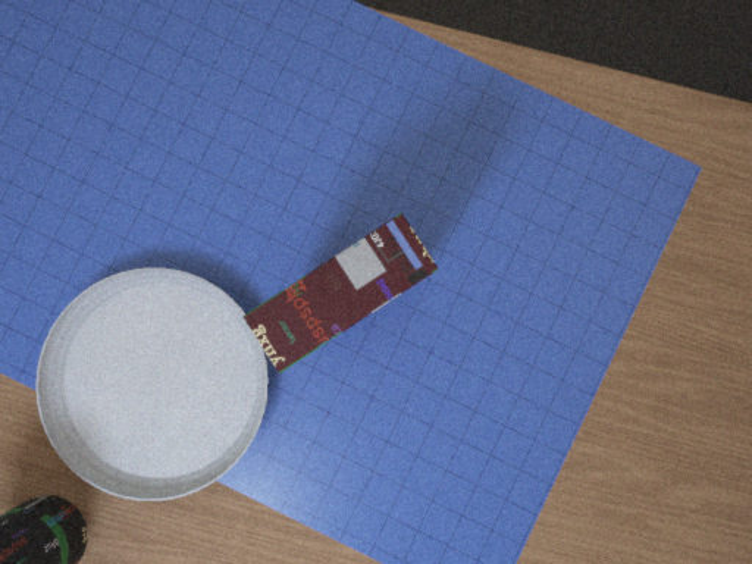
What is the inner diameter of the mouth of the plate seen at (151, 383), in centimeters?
18

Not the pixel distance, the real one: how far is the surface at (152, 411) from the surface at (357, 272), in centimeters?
24

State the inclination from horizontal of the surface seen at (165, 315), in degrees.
0

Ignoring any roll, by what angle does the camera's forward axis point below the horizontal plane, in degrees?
88

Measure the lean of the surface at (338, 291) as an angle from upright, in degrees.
90

